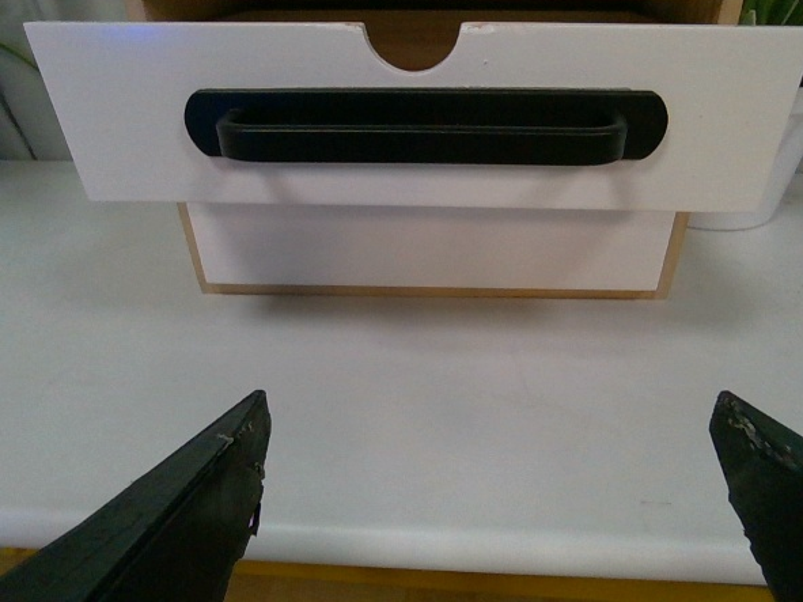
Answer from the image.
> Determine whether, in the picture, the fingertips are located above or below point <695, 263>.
below
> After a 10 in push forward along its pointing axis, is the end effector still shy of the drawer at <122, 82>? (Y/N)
N
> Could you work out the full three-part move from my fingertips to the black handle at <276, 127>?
2.8 in left, then 0.7 in up, then 5.3 in forward
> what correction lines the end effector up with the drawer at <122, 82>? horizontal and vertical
5.6 in left, then 1.1 in up
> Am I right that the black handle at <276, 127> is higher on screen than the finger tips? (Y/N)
Y
